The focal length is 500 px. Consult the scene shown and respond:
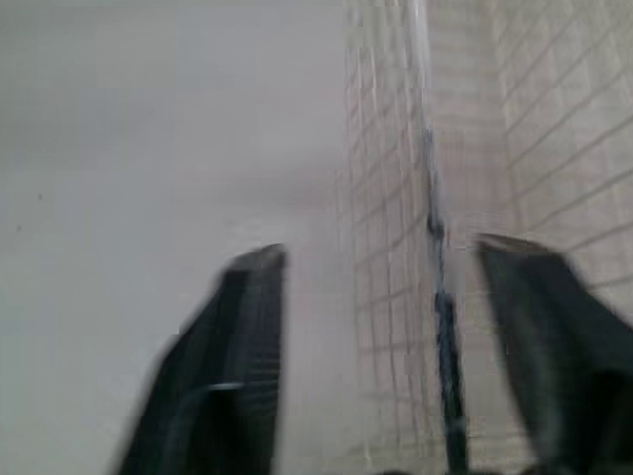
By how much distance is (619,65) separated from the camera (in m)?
0.237

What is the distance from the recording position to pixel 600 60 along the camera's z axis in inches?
9.29

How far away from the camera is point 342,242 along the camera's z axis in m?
0.196

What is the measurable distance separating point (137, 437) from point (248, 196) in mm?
138

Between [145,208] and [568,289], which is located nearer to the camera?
[568,289]

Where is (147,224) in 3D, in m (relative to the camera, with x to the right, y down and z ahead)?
(-0.062, -0.005, 0.187)

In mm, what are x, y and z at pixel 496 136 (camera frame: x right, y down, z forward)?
(80, -45, 218)

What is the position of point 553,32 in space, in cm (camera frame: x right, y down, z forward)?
(11.6, -10.1, 23.6)

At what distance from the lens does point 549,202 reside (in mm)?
214

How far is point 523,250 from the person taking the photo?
0.084 m

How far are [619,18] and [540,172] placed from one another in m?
0.104

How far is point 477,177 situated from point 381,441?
0.374ft

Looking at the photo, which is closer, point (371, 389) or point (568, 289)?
point (568, 289)

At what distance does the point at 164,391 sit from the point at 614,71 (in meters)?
0.259

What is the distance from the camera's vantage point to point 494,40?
0.230 m

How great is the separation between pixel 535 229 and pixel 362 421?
108 millimetres

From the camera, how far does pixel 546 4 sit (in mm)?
239

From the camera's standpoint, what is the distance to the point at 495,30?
23.2cm

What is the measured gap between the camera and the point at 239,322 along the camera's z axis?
0.073m
